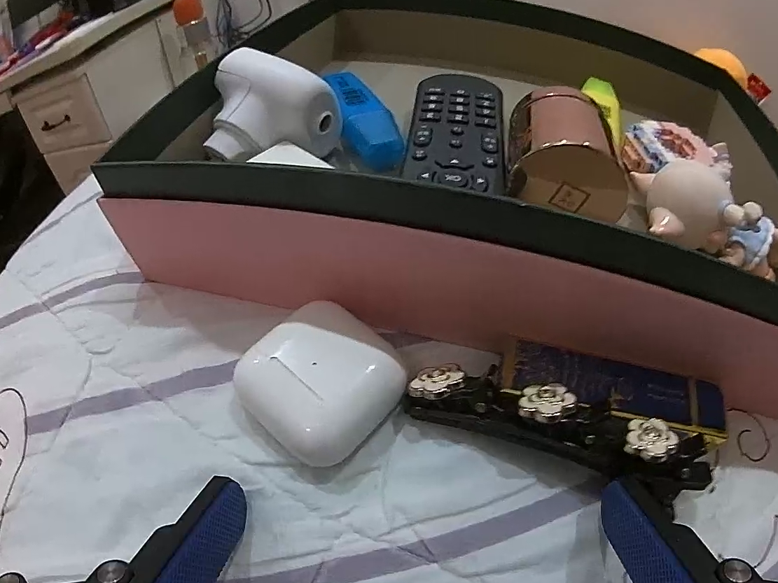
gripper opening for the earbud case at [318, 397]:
4.1 centimeters
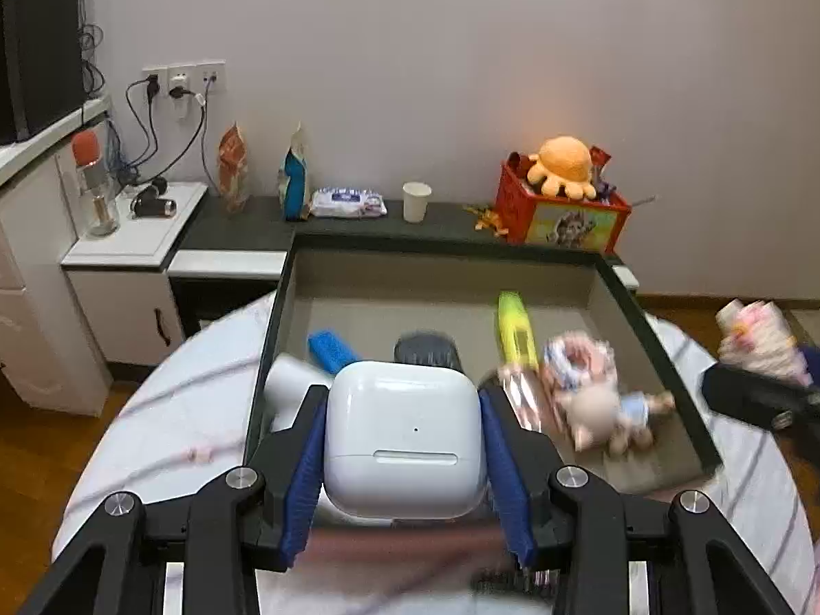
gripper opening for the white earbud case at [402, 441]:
4.0 centimeters
